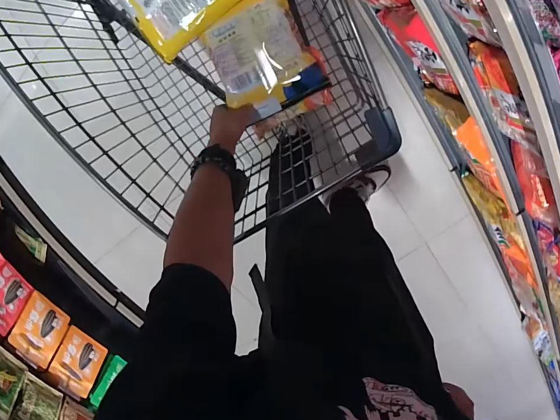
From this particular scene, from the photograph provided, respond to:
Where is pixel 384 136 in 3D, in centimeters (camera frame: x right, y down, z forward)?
(13.3, -9.3, 44.9)

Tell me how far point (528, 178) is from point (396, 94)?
22.00 inches

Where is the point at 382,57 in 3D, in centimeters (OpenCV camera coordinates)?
(30.4, -45.9, 101.3)

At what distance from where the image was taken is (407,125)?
1.200m

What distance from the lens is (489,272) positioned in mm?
1574

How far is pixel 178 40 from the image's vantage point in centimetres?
61.6

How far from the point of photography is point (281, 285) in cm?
54.7

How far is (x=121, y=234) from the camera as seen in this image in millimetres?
1642

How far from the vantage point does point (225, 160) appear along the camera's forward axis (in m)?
0.493

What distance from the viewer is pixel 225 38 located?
1.991 ft

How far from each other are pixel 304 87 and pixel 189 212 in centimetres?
33.7

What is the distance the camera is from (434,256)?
1.423 meters

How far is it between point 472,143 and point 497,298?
1.317m

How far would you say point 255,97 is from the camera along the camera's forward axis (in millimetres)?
628

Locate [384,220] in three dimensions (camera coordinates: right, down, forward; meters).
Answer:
(0.379, 0.043, 1.305)
